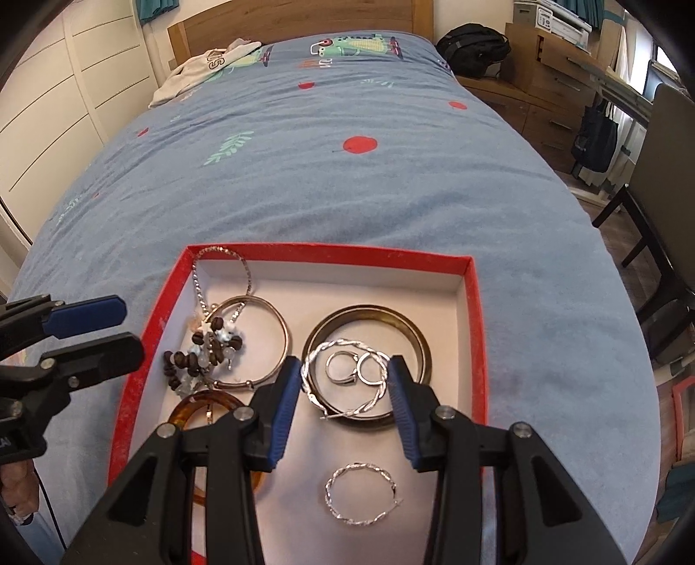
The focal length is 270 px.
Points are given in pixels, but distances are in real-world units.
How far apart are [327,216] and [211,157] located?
0.249 metres

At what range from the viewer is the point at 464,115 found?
0.379 meters

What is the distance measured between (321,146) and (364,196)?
12.8 centimetres

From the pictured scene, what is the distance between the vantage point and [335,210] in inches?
8.95

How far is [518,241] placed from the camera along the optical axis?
19.4 cm

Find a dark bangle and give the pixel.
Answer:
(423, 347)

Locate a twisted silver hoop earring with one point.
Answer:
[347, 378]

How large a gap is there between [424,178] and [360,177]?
0.066 meters

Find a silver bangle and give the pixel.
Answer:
[280,330]

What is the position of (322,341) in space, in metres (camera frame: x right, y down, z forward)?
(-0.013, 0.030, 0.164)

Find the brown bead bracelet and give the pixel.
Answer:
[203, 347]

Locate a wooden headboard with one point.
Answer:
(303, 17)

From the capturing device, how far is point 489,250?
0.623 feet

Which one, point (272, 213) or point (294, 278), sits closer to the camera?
point (294, 278)

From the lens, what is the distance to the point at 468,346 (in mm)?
138

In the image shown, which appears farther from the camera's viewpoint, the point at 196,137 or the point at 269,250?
the point at 196,137

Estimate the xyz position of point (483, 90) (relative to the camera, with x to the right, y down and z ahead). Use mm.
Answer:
(683, -990, 887)

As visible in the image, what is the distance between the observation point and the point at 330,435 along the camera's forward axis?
13.5 cm

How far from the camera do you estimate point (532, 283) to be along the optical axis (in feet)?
0.556

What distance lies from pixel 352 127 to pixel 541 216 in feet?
0.912

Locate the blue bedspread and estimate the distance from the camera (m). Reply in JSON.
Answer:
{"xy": [347, 173], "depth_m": 0.262}

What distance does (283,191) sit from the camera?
0.832ft
